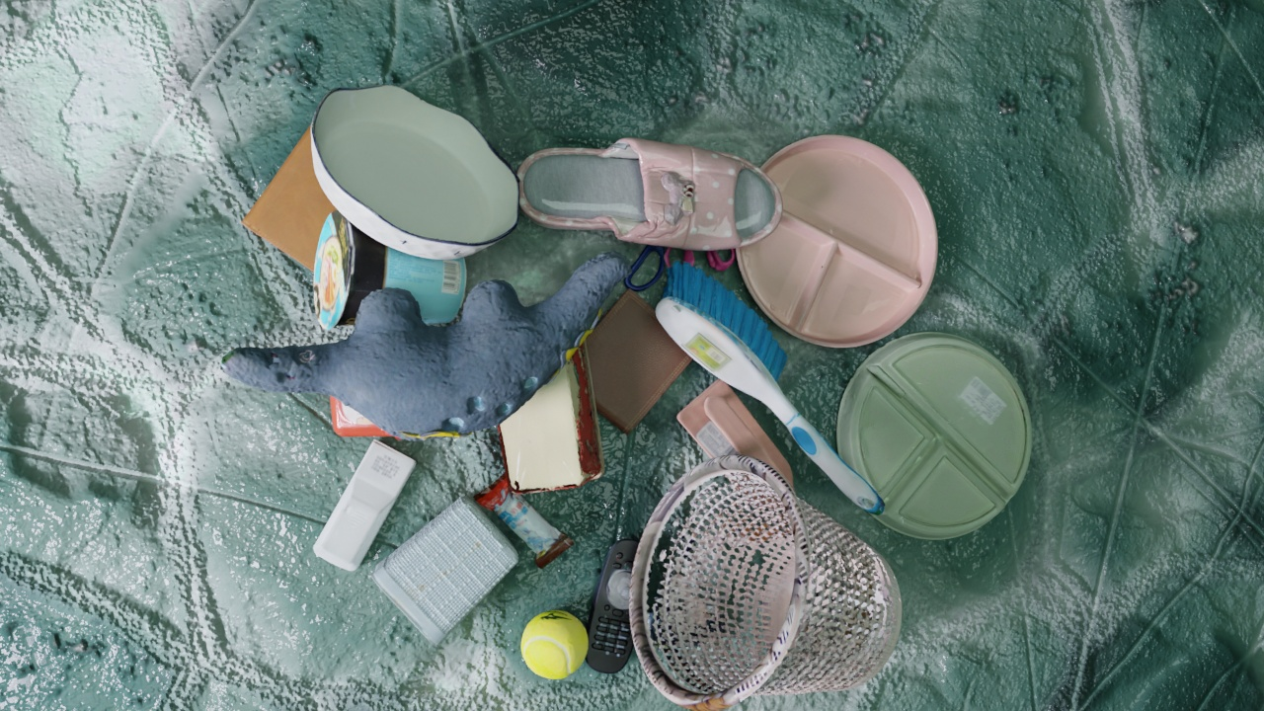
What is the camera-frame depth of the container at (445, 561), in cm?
87.0
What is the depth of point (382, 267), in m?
0.80
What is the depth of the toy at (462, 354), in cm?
79.3
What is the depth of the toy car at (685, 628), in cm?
93.1
